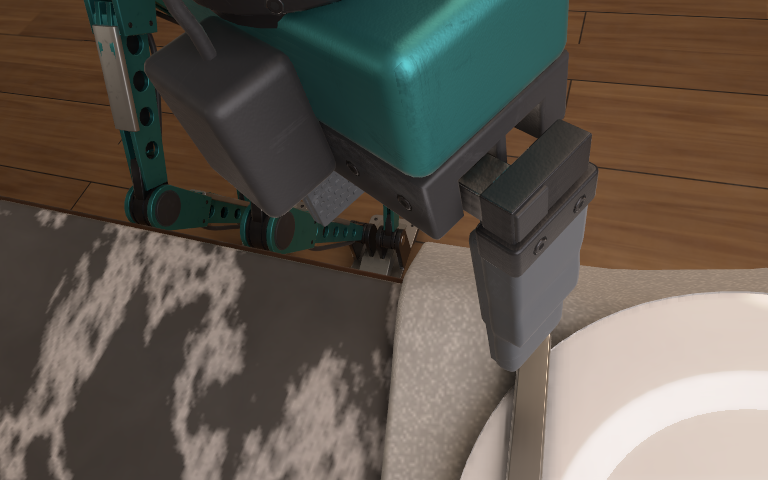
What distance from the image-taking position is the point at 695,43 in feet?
4.62

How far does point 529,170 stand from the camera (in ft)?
0.39

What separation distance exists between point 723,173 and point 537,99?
50.36 inches

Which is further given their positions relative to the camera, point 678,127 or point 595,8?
point 595,8

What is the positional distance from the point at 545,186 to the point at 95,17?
0.78 meters

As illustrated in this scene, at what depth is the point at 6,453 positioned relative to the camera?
0.32m

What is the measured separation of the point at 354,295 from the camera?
332 millimetres

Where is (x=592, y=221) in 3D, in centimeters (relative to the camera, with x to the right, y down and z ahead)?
(44.8, -4.0, 117.9)

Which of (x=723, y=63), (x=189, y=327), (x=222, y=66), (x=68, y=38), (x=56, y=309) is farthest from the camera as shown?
(x=68, y=38)

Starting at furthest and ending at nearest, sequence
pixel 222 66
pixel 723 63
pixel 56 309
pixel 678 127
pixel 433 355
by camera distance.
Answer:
pixel 723 63 > pixel 678 127 > pixel 56 309 > pixel 433 355 > pixel 222 66

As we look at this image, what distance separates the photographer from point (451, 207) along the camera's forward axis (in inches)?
4.75

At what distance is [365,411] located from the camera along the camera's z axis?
0.29m

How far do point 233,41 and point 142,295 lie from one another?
11.21 inches

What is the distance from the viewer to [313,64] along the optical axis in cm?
10.5

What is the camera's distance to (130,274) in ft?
1.21

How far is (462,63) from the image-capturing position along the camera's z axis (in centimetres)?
9.6

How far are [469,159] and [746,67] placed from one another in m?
1.55

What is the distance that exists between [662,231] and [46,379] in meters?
1.13

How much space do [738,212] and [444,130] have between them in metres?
1.26

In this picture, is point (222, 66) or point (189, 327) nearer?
point (222, 66)

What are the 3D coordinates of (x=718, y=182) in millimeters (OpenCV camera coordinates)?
(718, -123, 1177)

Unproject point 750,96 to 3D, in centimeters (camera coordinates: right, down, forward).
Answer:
(86.0, -33.7, 128.6)

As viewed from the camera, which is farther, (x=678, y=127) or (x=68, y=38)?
(x=68, y=38)
